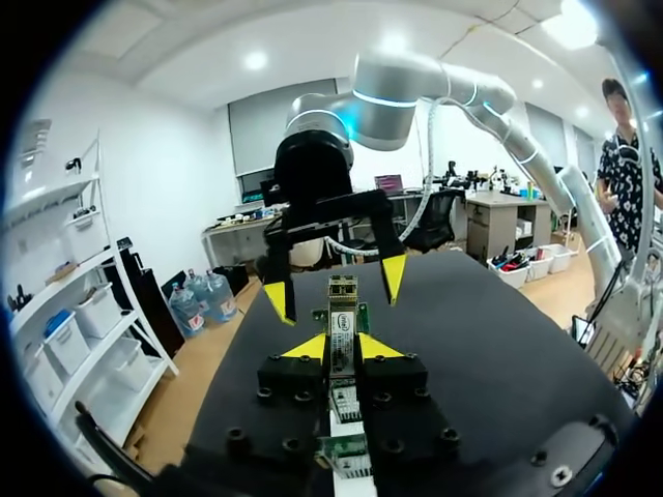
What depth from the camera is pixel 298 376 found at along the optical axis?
69 mm

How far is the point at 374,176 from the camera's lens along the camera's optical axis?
2824 mm

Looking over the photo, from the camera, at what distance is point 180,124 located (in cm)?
177.7

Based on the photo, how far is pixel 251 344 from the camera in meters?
0.405

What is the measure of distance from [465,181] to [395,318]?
1.971 metres

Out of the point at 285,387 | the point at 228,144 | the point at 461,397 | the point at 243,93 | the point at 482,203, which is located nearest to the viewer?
the point at 285,387

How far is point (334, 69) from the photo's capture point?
82.37 inches

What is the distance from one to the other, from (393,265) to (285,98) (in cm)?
332.8

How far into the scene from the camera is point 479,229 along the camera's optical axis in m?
1.755

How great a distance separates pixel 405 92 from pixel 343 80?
3054 millimetres

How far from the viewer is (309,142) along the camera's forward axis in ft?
0.539

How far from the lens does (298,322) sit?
1.534 ft

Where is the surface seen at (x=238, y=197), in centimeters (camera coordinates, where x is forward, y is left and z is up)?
(317.3, 166.5, 90.8)

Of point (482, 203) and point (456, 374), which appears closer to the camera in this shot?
point (456, 374)

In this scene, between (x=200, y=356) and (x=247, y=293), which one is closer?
(x=200, y=356)

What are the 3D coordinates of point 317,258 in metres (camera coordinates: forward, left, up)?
(1.912, 0.213, -0.044)

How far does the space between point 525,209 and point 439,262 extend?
2.184m
